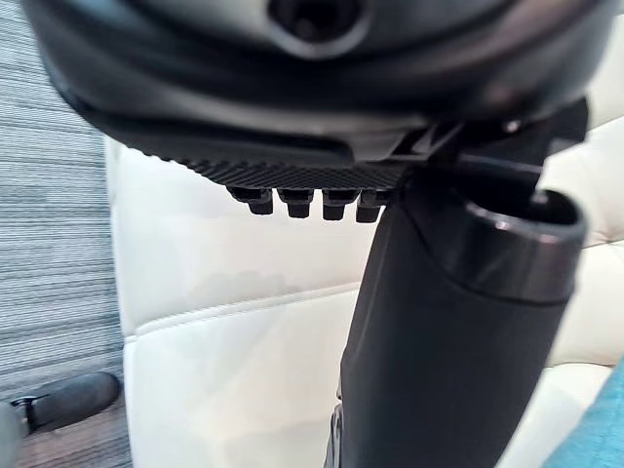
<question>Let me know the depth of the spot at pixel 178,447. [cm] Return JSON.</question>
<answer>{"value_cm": 21.0}</answer>
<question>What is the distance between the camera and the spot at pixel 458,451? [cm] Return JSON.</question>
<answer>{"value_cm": 6.1}</answer>
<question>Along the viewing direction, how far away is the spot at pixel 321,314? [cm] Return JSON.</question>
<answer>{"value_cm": 28.1}</answer>
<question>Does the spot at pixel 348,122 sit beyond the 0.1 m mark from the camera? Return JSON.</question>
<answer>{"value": false}</answer>
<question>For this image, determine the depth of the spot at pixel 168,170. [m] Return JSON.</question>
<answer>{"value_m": 0.250}</answer>
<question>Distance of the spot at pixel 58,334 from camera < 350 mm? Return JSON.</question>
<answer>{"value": false}</answer>
